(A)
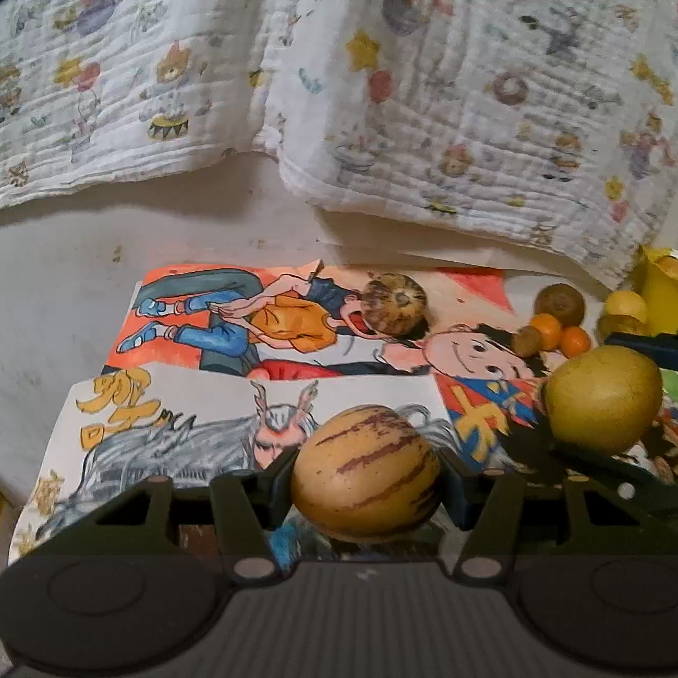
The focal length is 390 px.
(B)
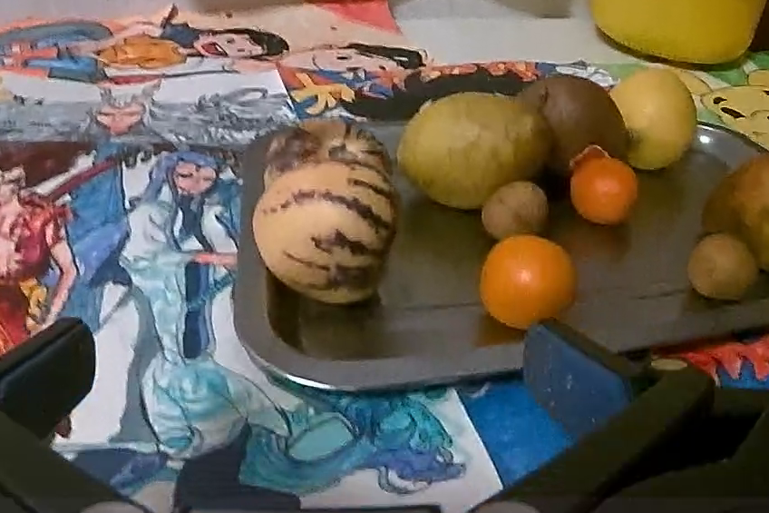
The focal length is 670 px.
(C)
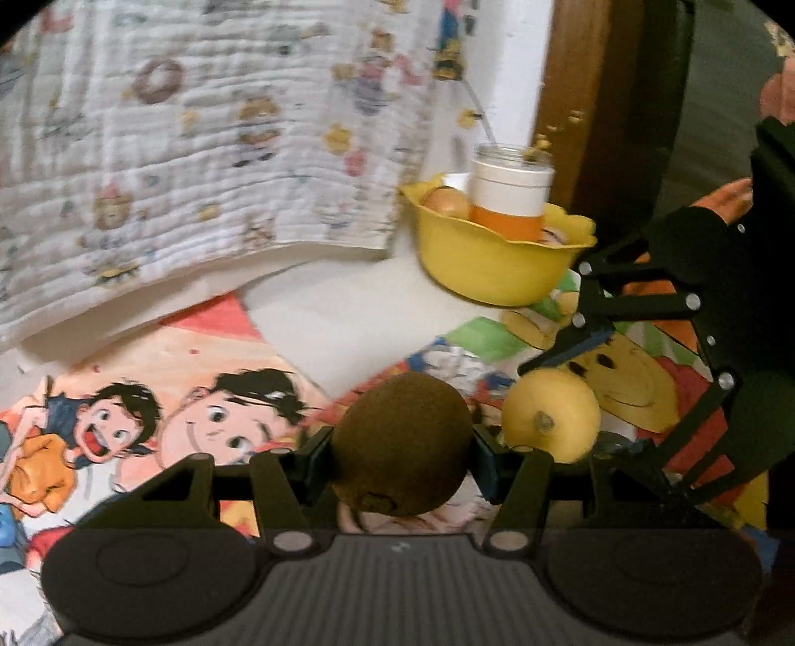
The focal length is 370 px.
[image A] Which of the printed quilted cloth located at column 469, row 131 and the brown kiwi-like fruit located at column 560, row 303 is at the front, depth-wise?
printed quilted cloth
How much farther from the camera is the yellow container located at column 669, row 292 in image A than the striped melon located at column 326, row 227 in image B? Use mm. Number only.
116
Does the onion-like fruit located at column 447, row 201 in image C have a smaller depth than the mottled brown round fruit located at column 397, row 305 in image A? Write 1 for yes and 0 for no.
0
